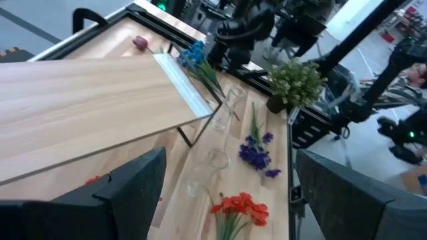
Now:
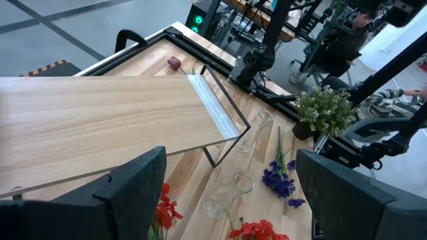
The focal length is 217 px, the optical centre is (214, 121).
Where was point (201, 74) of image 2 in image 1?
[168, 53]
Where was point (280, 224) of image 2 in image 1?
[258, 194]
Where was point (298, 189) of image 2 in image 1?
[274, 160]
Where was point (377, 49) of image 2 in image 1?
[343, 21]
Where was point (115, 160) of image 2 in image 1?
[82, 148]
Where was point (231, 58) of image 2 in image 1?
[201, 35]
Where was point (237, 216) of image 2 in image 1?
[217, 191]
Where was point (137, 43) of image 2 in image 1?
[96, 23]
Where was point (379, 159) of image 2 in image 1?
[346, 125]
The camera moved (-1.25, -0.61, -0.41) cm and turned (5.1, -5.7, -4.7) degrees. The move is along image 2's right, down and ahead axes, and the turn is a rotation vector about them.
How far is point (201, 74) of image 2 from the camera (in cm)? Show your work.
Match in image 1: (168, 53)
Lens distortion: small
With the camera's turn undone = (168, 53) rotated by (-5.1, 5.7, 4.7) degrees = (196, 72)
Shift in x = 196 - 201 = -5 px, too small to triangulate
Depth ≈ 55.9 cm
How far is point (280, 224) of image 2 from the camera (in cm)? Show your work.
Match in image 1: (258, 194)
Lens distortion: small
With the camera's turn undone = (258, 194) rotated by (-5.1, 5.7, 4.7) degrees = (276, 223)
Shift in x = 276 - 280 = -4 px, too small to triangulate
Depth ≈ 54.7 cm
